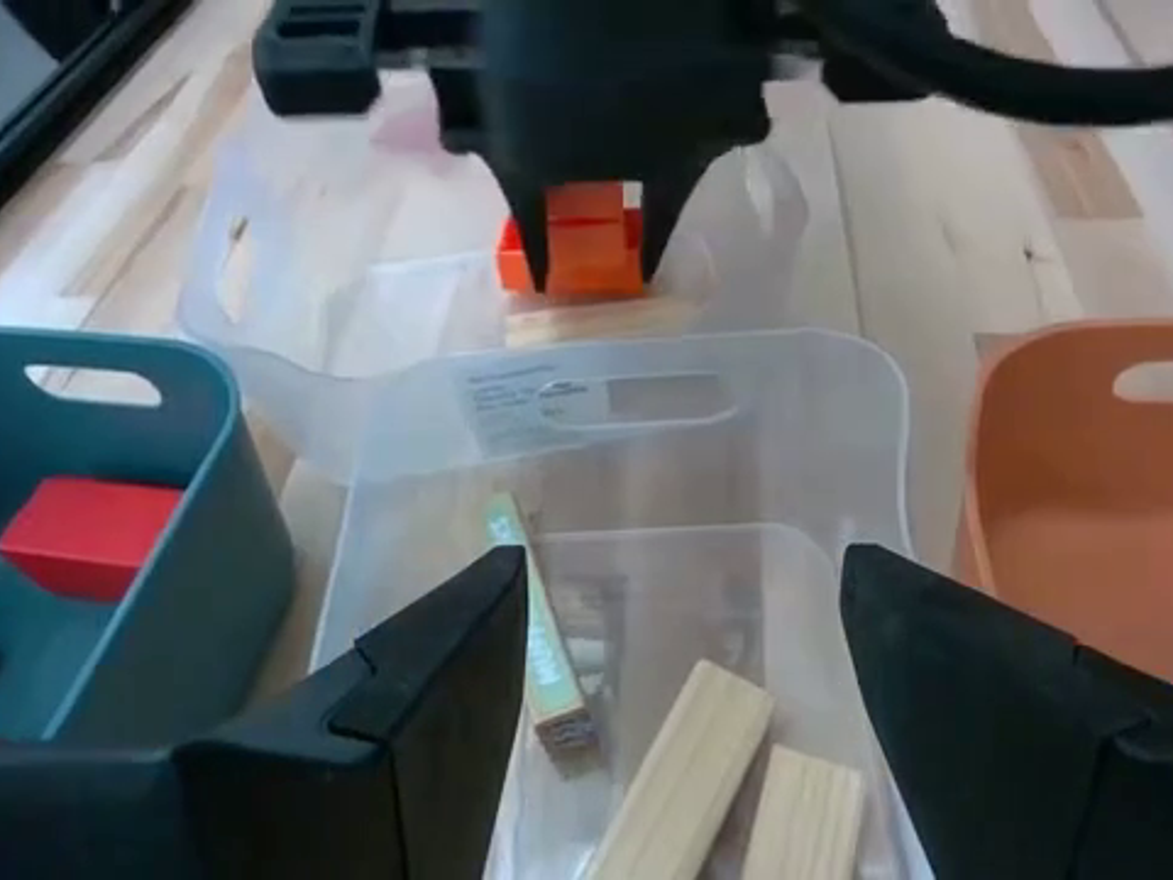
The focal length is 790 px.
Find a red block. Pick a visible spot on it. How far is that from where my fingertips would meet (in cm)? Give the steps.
Where the fingertips would meet: pixel (684, 586), depth ≈ 11.0 cm
Red block: pixel (84, 529), depth ≈ 25.0 cm
Ahead = object depth - fingertip depth = 25.0 - 11.0 = 14.0 cm
Right of the fingertips ≈ -17.8 cm
Down from the fingertips ≈ 0.7 cm
Straight-line distance = sqrt(ahead^2 + right^2 + down^2) = sqrt(14.0^2 + (-17.8)^2 + 0.7^2) = 22.7 cm
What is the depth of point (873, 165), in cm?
39.1
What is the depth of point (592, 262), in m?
0.293
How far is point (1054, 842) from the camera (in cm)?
6.4
